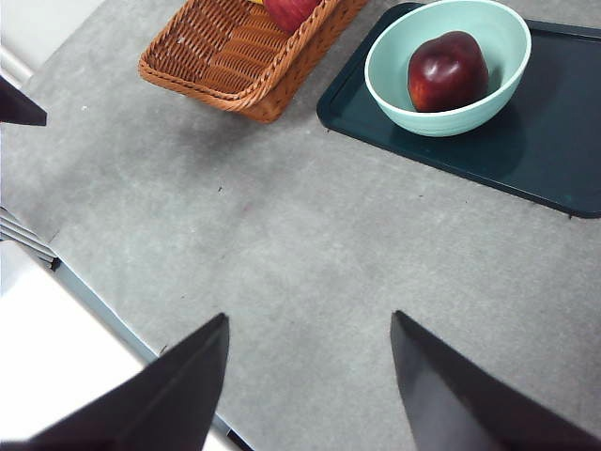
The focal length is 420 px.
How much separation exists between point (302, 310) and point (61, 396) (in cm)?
23.6

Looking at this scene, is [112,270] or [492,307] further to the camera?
[112,270]

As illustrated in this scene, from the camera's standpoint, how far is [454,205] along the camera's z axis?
327mm

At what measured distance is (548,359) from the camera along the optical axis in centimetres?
25.9

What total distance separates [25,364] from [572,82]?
54.7cm

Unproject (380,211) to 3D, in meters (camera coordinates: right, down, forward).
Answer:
(0.060, -0.010, 0.347)

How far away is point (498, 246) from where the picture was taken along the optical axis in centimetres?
30.1

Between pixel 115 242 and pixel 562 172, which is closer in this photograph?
pixel 562 172

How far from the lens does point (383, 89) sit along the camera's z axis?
352mm

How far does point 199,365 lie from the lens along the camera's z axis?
97 mm

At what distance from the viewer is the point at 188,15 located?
0.488m

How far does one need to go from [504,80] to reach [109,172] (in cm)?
42.6

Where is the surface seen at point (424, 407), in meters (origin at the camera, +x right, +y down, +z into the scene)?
(0.026, 0.041, 0.094)

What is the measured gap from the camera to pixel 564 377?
0.826 ft

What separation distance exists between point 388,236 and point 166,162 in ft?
0.893

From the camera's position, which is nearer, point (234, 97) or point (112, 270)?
point (234, 97)

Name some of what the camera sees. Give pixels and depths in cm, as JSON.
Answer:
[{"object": "bowl", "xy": [393, 56], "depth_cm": 36.5}]

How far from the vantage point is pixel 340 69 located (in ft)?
1.452
